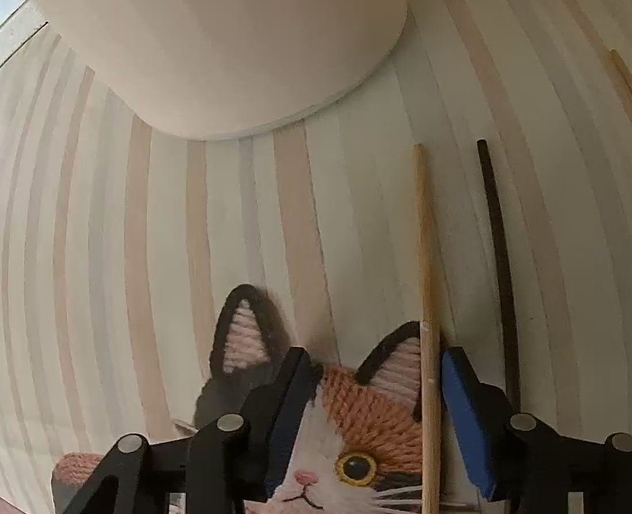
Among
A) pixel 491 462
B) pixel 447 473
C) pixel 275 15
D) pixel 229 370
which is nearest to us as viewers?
pixel 491 462

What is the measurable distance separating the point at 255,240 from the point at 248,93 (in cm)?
6.6

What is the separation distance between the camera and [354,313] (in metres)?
0.146

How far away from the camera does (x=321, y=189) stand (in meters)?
0.158

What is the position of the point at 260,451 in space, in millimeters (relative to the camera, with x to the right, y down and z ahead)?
(-15, 45, 73)

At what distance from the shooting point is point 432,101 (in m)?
0.157

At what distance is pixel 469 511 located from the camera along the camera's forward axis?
117 mm

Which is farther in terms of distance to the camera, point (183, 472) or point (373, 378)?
point (373, 378)

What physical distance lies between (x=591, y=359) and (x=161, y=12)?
0.222 m

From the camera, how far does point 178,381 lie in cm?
15.7

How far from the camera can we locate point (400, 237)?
0.488 ft

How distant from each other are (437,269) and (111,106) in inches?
9.09

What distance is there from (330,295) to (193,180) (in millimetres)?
94

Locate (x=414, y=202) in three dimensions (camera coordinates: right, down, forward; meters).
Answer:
(0.043, -0.024, 0.149)

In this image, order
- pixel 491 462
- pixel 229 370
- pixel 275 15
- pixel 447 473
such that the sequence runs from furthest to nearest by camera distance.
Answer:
1. pixel 229 370
2. pixel 447 473
3. pixel 275 15
4. pixel 491 462

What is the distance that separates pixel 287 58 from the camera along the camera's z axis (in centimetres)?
11.7

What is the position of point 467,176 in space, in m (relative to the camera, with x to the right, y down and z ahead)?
(0.069, -0.038, 0.148)

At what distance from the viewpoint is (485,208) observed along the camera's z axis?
14.4 cm

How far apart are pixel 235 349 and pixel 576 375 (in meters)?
0.159

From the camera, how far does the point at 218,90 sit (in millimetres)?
127

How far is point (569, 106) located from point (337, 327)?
6.79 inches

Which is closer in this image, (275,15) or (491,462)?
(491,462)

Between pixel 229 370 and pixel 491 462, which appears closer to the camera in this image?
pixel 491 462
